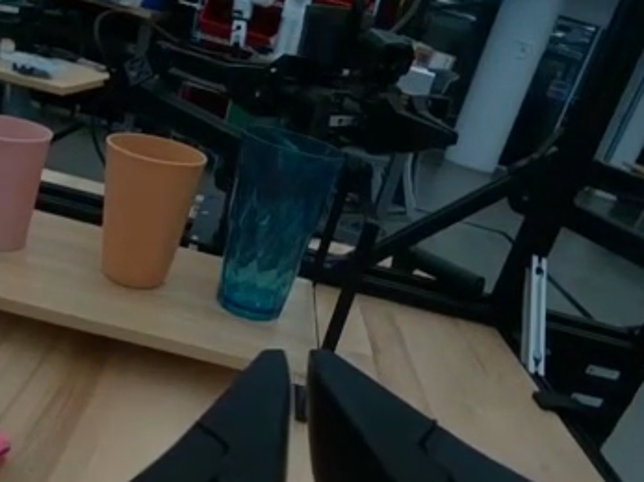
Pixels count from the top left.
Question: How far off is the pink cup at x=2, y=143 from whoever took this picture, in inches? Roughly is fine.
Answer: 19 inches

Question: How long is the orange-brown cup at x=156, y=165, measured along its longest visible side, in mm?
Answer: 133 millimeters

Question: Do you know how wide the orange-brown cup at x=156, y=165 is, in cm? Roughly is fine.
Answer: 7 centimeters

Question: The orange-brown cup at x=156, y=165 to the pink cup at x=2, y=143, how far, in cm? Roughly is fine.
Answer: 13 centimeters

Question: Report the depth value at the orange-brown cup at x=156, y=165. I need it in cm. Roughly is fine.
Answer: 47 centimeters

